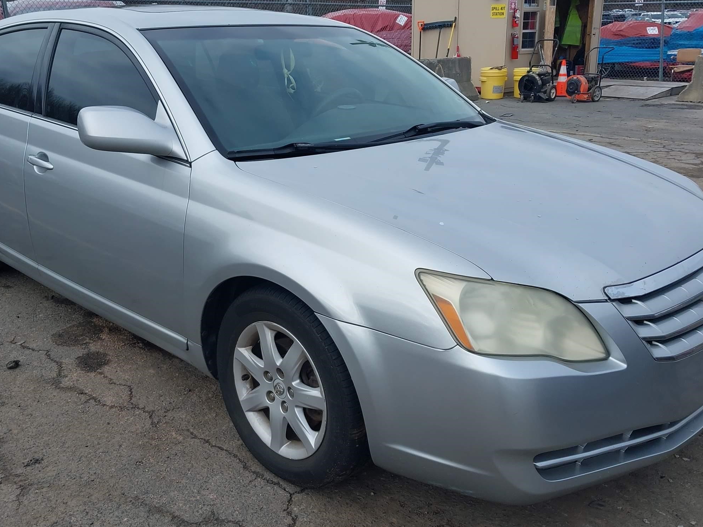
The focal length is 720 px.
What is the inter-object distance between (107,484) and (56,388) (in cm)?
91

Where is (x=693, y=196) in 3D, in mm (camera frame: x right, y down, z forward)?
(1416, -278, 3083)

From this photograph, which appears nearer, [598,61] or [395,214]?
[395,214]

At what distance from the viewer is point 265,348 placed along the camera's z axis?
2.63m

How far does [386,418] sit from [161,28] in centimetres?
210

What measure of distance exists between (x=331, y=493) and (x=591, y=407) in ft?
3.44

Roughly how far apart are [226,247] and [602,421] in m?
1.38

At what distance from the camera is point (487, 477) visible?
220 cm

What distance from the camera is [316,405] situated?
8.17ft

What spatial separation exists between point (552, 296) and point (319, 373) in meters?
0.79

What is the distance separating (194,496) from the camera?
8.74 feet

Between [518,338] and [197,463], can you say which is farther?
[197,463]

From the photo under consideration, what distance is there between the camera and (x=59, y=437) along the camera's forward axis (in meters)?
3.03

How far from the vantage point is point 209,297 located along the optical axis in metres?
2.76

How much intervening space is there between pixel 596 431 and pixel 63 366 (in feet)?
8.69

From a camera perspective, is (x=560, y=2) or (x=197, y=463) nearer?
(x=197, y=463)

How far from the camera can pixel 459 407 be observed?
2.14 metres

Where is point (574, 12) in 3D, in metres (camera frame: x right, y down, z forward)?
(5.26, -5.93, 17.36)

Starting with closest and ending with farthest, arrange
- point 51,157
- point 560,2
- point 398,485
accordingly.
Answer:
point 398,485
point 51,157
point 560,2

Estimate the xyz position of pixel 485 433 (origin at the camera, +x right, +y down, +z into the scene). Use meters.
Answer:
(0.39, 0.49, 2.13)

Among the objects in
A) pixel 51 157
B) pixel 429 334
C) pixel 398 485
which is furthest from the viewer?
pixel 51 157

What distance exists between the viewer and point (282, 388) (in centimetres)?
262

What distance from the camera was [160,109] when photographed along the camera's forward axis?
295 cm
